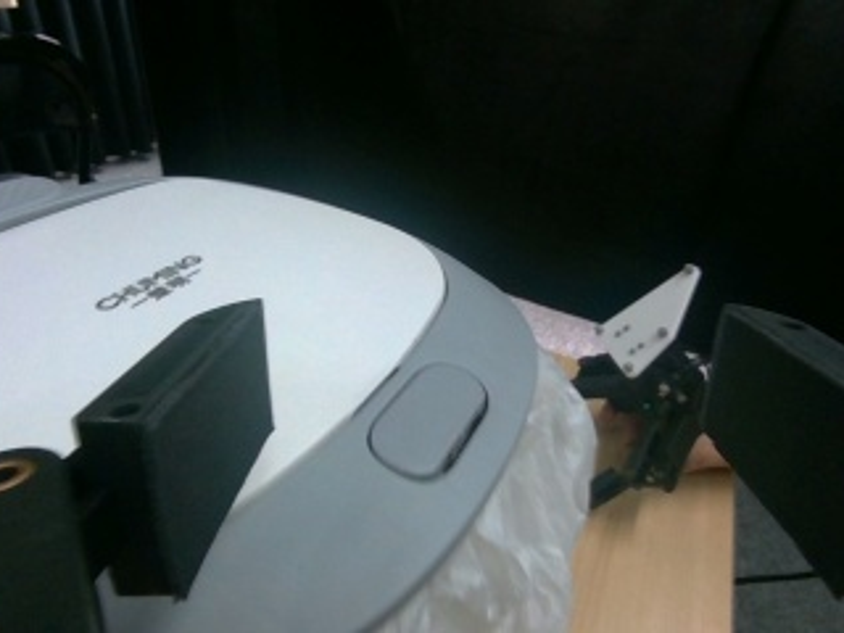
Quick one: depth of the grey latch button at [431, 420] (cm)? Answer in JSON.
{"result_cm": 15.0}
the grey latch button at [431, 420] how wide
Use cm. Answer in JSON.
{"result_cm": 2.4}
